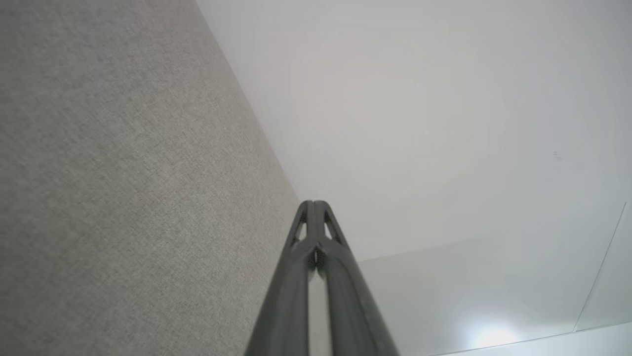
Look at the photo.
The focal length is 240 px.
I'd like the distance from the camera to point (x=43, y=26).
[A] 0.141 meters [B] 0.099 meters
Answer:
A
Which sits closer to the camera, point (x=344, y=137) or point (x=351, y=199), in this frame?
[A] point (x=351, y=199) [B] point (x=344, y=137)
Answer:
B
How far is point (x=322, y=63) from where the picture was taken?
[A] 0.160 meters [B] 0.290 meters [C] 0.088 meters [D] 0.527 meters
Answer:
D
What distance is there between point (x=98, y=193) and point (x=224, y=181)?
[A] 0.231 meters [B] 0.063 meters [C] 0.121 meters [D] 0.033 meters
Answer:
C
